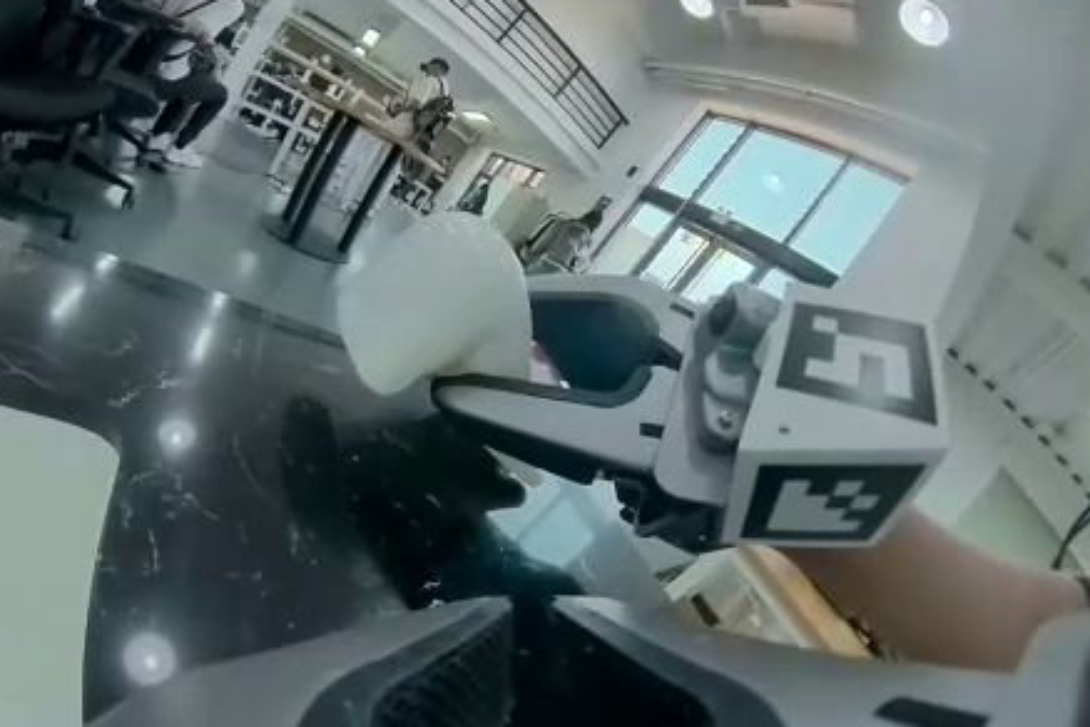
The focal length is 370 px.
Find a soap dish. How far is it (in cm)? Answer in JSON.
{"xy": [431, 307], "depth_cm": 13.7}
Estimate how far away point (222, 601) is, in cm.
8.0
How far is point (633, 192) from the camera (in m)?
4.904
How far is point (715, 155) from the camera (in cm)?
425.4
